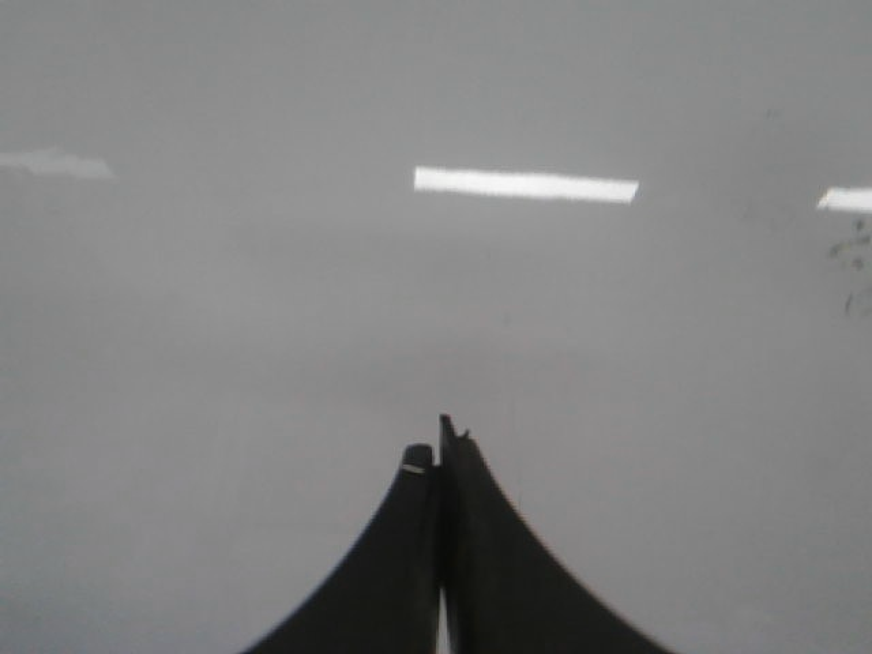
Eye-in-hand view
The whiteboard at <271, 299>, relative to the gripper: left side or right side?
That's left.

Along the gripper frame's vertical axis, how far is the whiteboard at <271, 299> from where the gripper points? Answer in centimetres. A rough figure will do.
Shift 6cm down.

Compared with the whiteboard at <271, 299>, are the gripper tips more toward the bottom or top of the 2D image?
The gripper tips are nearer the bottom of the 2D image than the whiteboard at <271, 299>.

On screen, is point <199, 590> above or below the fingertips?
In the photo, point <199, 590> is below the fingertips.

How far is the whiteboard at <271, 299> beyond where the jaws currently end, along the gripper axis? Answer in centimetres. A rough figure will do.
27cm in the pointing direction.

